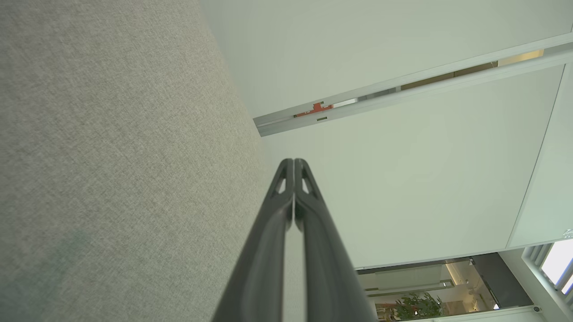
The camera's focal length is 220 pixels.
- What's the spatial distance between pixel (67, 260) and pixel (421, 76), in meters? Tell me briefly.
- Straight-line distance, pixel (67, 260) to pixel (421, 76): 0.827 meters.
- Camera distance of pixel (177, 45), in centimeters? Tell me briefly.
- The z-distance from the camera to pixel (177, 45) is 25.9 centimeters.
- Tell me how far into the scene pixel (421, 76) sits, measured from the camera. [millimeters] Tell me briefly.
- The distance between the lens and pixel (421, 76) is 664 millimeters.
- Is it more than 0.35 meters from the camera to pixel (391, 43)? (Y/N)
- Y
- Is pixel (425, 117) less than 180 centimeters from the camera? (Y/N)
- Y
